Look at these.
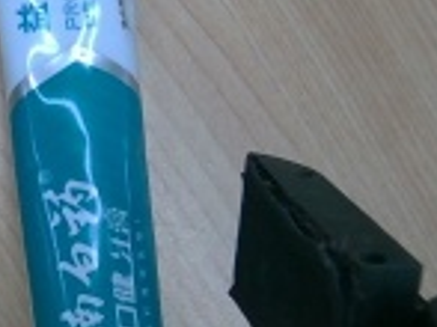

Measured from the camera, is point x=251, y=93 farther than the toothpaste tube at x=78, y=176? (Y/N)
Y.

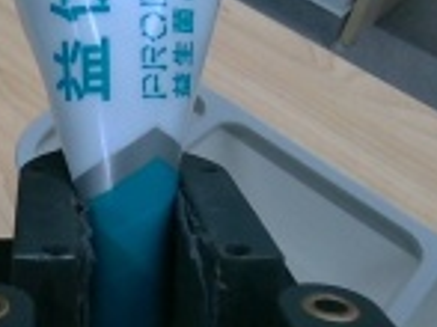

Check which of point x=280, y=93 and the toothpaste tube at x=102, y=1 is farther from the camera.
point x=280, y=93

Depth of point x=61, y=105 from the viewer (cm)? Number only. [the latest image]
8.7

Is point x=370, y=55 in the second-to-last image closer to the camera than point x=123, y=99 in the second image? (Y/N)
N.

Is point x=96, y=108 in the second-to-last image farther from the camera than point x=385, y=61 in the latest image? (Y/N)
N.

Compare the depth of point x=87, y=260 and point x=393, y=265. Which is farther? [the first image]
point x=87, y=260

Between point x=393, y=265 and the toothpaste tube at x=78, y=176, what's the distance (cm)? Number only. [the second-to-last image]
9.2

